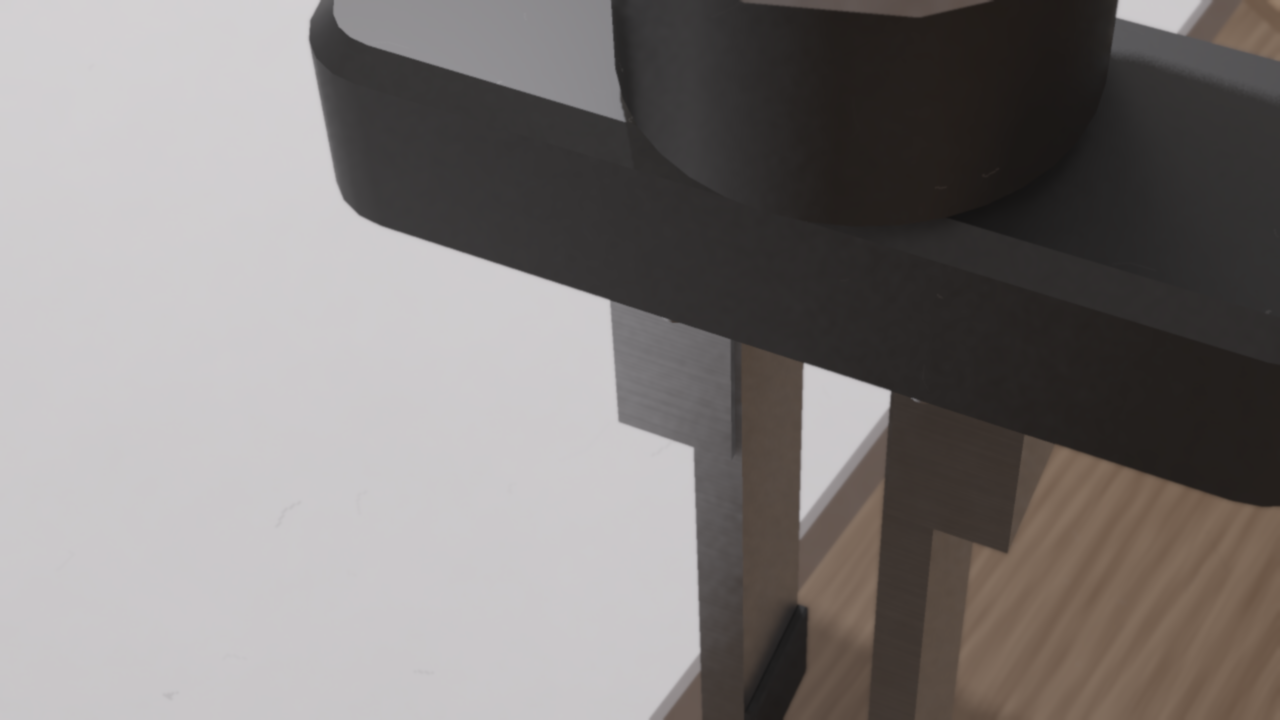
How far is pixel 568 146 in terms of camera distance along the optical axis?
28.5 cm

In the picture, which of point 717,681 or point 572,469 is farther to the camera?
point 572,469

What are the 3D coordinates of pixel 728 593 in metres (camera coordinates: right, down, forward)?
(0.013, 0.035, 0.365)

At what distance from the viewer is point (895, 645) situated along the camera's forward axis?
0.36 metres

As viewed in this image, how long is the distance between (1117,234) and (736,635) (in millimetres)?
125

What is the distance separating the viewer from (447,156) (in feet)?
0.97

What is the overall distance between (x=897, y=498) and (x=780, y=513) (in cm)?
4.6

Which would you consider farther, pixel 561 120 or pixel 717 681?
pixel 717 681

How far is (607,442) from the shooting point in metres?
0.57

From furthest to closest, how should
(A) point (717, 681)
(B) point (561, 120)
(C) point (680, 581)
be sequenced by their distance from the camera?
(C) point (680, 581) → (A) point (717, 681) → (B) point (561, 120)

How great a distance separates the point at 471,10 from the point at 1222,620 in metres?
1.34

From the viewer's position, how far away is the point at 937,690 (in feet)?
1.25

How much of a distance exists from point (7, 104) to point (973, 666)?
100.0 cm

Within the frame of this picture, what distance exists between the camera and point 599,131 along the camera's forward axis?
284 mm

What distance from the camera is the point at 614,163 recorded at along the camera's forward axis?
0.28 meters

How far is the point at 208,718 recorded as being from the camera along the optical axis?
51.4cm

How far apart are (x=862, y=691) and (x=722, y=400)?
1202 millimetres

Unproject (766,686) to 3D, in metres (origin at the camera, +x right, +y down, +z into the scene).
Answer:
(0.021, 0.053, 0.393)

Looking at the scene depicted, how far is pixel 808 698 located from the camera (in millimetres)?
1500

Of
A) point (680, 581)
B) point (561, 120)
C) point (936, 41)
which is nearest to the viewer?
point (936, 41)

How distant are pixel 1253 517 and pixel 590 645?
1162 millimetres

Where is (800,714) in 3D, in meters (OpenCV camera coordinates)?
(0.100, 0.220, 1.492)

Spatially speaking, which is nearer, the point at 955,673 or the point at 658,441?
the point at 955,673
